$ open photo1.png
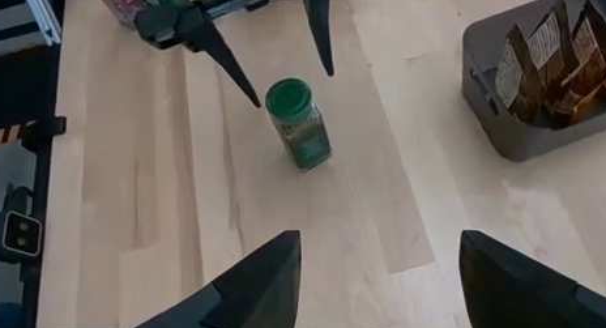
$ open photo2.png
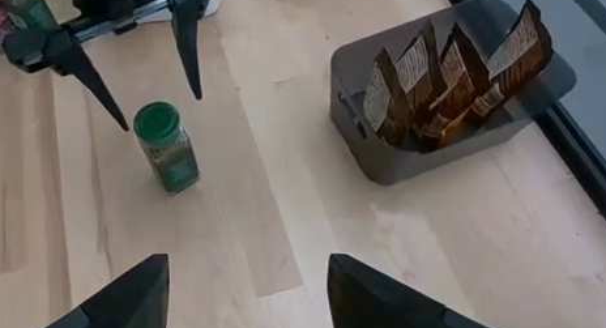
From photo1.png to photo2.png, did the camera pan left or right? Right.
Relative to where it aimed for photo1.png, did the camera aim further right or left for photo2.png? Right.
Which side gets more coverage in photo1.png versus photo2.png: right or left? Left.
